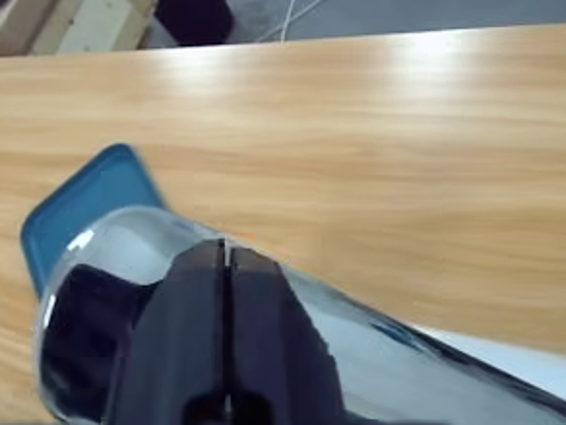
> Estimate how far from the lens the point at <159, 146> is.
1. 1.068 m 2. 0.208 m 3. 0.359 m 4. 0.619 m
4. 0.619 m
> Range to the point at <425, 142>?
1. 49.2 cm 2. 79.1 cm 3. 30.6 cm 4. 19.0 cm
1. 49.2 cm
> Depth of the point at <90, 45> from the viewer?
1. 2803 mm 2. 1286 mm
2. 1286 mm
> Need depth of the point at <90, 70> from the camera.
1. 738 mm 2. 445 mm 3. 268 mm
1. 738 mm
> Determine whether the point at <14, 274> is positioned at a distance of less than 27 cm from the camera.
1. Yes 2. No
2. No
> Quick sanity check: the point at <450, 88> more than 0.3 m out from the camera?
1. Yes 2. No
1. Yes
